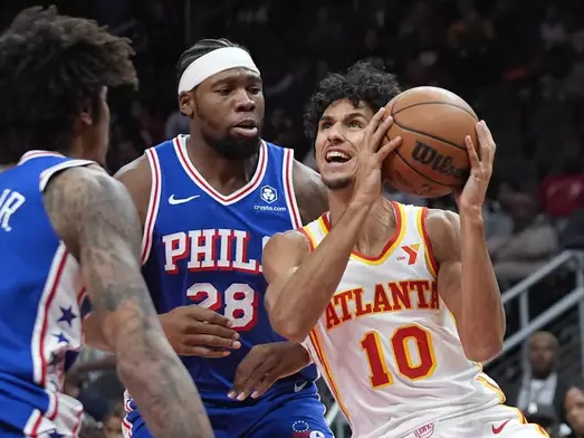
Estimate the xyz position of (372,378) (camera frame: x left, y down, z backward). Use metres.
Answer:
(-0.27, 0.53, -7.67)

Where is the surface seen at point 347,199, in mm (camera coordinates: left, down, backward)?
(-196, -69, -8156)

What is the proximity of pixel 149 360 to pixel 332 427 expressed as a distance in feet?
37.1

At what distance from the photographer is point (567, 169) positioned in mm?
22207

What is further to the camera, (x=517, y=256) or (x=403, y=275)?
(x=517, y=256)

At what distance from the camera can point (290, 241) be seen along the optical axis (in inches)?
318

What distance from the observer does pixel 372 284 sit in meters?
7.81

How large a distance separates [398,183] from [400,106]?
259 millimetres

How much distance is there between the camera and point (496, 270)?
1955cm

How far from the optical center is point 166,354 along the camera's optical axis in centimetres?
541

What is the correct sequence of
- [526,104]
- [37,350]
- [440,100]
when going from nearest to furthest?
[37,350]
[440,100]
[526,104]

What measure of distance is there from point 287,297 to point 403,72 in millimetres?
20348

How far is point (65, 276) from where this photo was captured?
18.5 ft

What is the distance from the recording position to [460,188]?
754 centimetres

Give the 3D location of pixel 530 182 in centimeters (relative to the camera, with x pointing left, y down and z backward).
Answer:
(-239, -36, -2321)

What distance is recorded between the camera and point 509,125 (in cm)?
2535

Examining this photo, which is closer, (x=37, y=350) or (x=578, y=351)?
(x=37, y=350)

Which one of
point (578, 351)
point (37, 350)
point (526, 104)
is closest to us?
point (37, 350)

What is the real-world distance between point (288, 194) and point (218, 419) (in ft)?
3.20

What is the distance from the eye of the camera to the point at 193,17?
29039 mm

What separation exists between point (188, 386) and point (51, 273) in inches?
19.1

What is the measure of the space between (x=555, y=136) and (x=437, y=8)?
4.92 meters

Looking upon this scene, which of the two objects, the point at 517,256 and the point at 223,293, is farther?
the point at 517,256
